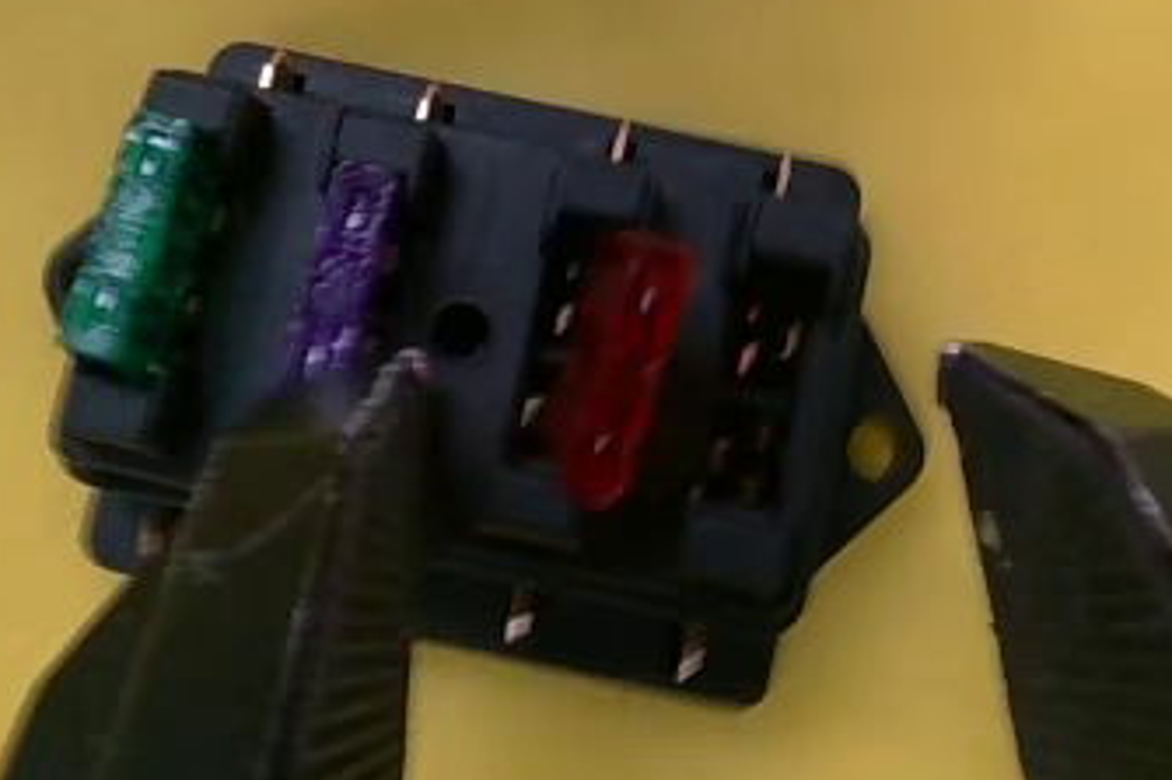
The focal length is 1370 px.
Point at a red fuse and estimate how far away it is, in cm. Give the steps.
Location: (617, 365)
Opposite edges: (574, 498), (655, 233)
Apparent size = √((655 − 574)² + (498 − 233)²) = 277 px
Physical size ≈ 2.2 cm
Depth = focal length × physical size / apparent size = 1370 × 2.2 / 277 = 10.9 cm
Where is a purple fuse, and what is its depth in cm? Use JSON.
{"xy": [355, 271], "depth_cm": 11.0}
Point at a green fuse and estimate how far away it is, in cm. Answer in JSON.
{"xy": [152, 236], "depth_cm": 11.0}
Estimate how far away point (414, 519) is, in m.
0.094
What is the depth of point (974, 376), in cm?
9.7
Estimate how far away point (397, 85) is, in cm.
12.9
